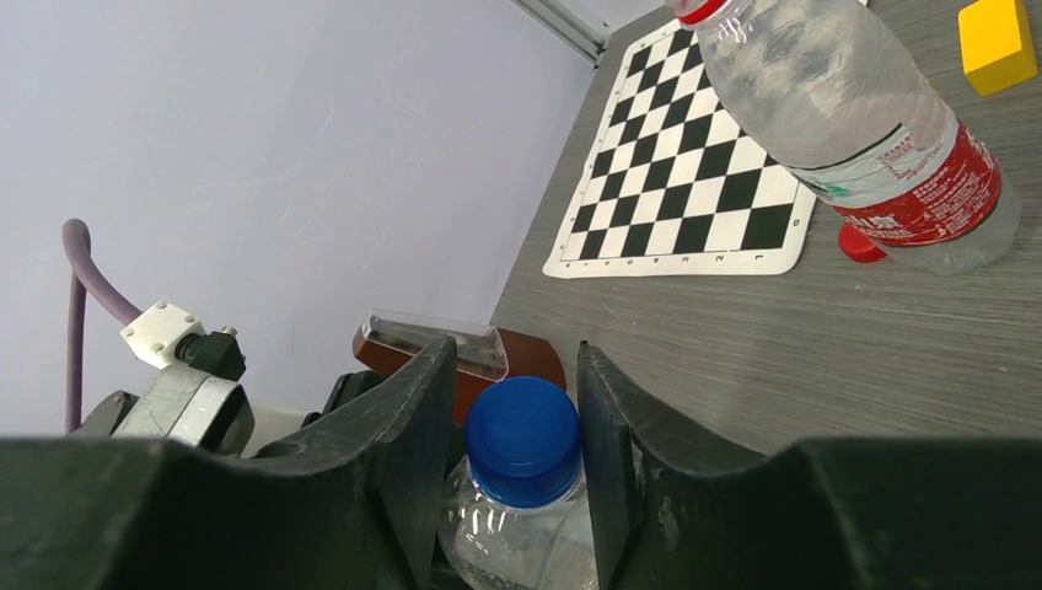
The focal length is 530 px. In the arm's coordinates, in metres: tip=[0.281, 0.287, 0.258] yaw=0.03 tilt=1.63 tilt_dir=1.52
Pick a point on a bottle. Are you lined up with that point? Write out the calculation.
Bottle: at (822, 89)
Where the gripper would land if it went straight down: (926, 544)
Offset right in the picture ≈ 0.094 m, after correcting for the viewing angle (in raw pixels, the point is left of the landing spot)
Offset up in the picture ≈ 0.103 m
Picture right, in the arm's axes = (cos(yaw), sin(yaw)) = (cos(0.03), sin(0.03)) = (1.000, 0.030)
Picture up, in the arm's axes = (-sin(yaw), cos(yaw)) = (-0.030, 1.000)
Move = offset right × picture right + offset up × picture up = 0.094 × (1.000, 0.030) + 0.103 × (-0.030, 1.000) = (0.091, 0.106) m
Target = tip + move = (0.281, 0.287) + (0.091, 0.106) = (0.372, 0.393) m
Length of the move = √(0.091² + 0.106²) = 0.140 m
Lined up (within 0.02 m)? 0.140 ≥ 0.02, so no
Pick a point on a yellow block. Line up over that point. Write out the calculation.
Yellow block: at (1000, 64)
Where the gripper would land if it went straight down: (926, 544)
Offset right in the picture ≈ 0.158 m
Offset up in the picture ≈ 0.199 m
Picture right, in the arm's axes = (cos(yaw), sin(yaw)) = (cos(0.03), sin(0.03)) = (1.000, 0.030)
Picture up, in the arm's axes = (-sin(yaw), cos(yaw)) = (-0.030, 1.000)
Move = offset right × picture right + offset up × picture up = 0.158 × (1.000, 0.030) + 0.199 × (-0.030, 1.000) = (0.152, 0.204) m
Target = tip + move = (0.281, 0.287) + (0.152, 0.204) = (0.433, 0.491) m
Length of the move = √(0.152² + 0.204²) = 0.254 m
Lined up to begin with (within 0.02 m)? 0.254 ≥ 0.02, so no
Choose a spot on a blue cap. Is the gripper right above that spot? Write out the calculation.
Blue cap: at (522, 439)
Where the gripper would land if it went straight down: (926, 544)
Offset right in the picture ≈ 0.003 m
Offset up in the picture ≈ -0.027 m, after correcting for the viewing angle (in raw pixels, the point is above the landing spot)
Picture right, in the arm's axes = (cos(yaw), sin(yaw)) = (cos(0.03), sin(0.03)) = (1.000, 0.030)
Picture up, in the arm's axes = (-sin(yaw), cos(yaw)) = (-0.030, 1.000)
Move = offset right × picture right + offset up × picture up = 0.003 × (1.000, 0.030) + (-0.027) × (-0.030, 1.000) = (0.004, -0.027) m
Target = tip + move = (0.281, 0.287) + (0.004, -0.027) = (0.285, 0.260) m
Length of the move = √(0.004² + (-0.027)²) = 0.027 m
Lined up (within 0.02 m)? 0.027 ≥ 0.02, so no
